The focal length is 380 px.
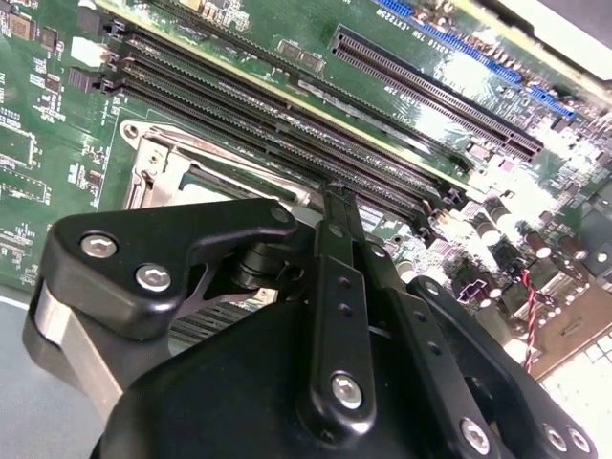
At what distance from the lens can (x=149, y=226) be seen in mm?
86

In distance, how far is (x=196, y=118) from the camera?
0.15m

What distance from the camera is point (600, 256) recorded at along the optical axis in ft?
0.54

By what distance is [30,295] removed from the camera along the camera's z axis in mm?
207

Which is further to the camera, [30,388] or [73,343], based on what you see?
[30,388]

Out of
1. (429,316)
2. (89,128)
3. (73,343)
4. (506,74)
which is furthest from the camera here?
(89,128)

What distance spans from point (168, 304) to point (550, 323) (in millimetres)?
183

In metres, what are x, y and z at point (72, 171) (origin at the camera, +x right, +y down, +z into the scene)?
(-0.103, -0.024, 0.166)

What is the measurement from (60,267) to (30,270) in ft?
0.54

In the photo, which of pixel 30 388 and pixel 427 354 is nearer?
pixel 427 354

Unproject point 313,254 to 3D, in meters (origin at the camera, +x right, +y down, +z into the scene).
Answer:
(0.003, 0.009, 0.119)

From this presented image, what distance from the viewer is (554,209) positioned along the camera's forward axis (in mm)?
168

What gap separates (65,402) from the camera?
0.18 metres

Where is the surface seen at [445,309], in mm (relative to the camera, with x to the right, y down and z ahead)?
(43, 25, 114)

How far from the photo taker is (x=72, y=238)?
2.84 inches

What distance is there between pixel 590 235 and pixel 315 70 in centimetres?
14.2

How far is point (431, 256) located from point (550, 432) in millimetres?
110

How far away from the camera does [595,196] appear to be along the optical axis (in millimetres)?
164

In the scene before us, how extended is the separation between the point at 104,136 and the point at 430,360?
149mm

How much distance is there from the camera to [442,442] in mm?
62

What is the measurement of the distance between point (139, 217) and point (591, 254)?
18.7cm

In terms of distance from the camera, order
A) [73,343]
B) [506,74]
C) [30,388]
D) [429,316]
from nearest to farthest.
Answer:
[73,343], [429,316], [506,74], [30,388]
